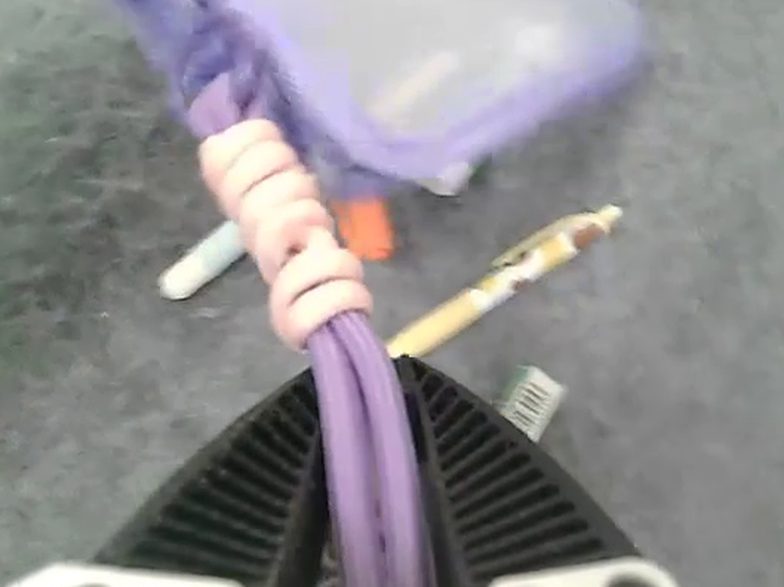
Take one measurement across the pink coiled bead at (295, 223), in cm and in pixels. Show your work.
Actual size ≈ 1.6 cm
Edge pixels: (247, 246), (326, 209)
Apparent size = √((326 − 247)² + (246 − 209)²) = 87 px
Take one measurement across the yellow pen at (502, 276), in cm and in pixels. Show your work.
Actual size ≈ 1.6 cm
Edge pixels: (493, 262), (514, 293)
Apparent size = √((514 − 493)² + (293 − 262)²) = 37 px
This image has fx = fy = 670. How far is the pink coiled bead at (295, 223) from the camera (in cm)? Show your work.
Distance from the camera = focal length × actual size / apparent size = 670 × 1.6 / 87 = 12.3 cm
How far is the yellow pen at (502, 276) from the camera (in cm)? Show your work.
Distance from the camera = focal length × actual size / apparent size = 670 × 1.6 / 37 = 29.0 cm
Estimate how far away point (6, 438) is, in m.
0.218
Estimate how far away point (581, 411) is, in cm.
27.1
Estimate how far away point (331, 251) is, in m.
0.116
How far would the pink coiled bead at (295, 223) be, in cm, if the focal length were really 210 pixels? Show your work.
Distance from the camera = focal length × actual size / apparent size = 210 × 1.6 / 87 = 3.9 cm
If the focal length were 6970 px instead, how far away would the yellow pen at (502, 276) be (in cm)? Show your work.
Distance from the camera = focal length × actual size / apparent size = 6970 × 1.6 / 37 = 301.4 cm
